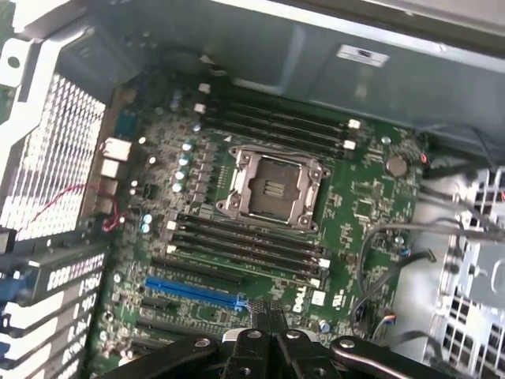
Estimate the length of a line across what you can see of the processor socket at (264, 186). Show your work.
True span ≈ 8.6 cm
Opposite edges: (232, 179), (316, 198)
Apparent span = √((316 - 232)² + (198 - 179)²) = 86 px
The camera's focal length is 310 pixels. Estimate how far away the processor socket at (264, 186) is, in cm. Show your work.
Depth = focal length · true span / apparent span = 310 · 8.6 / 86 = 31.0 cm
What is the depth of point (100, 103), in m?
0.27
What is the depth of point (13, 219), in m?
0.19
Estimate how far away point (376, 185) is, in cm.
31.5
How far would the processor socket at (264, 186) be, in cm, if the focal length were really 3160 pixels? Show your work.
Depth = focal length · true span / apparent span = 3160 · 8.6 / 86 = 316.0 cm
